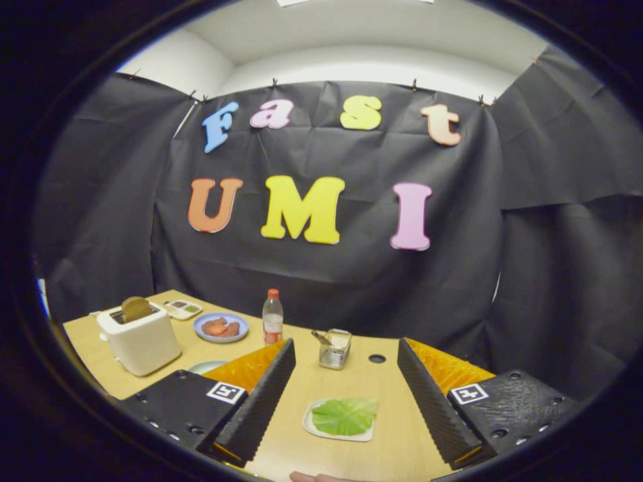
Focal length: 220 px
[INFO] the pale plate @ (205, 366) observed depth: 394 mm
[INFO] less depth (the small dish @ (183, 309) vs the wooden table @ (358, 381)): The wooden table
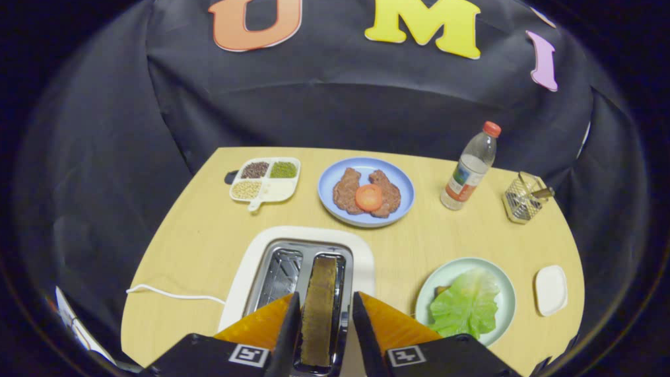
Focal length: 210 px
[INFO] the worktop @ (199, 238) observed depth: 367 mm
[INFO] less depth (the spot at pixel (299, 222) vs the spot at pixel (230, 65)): The spot at pixel (299, 222)
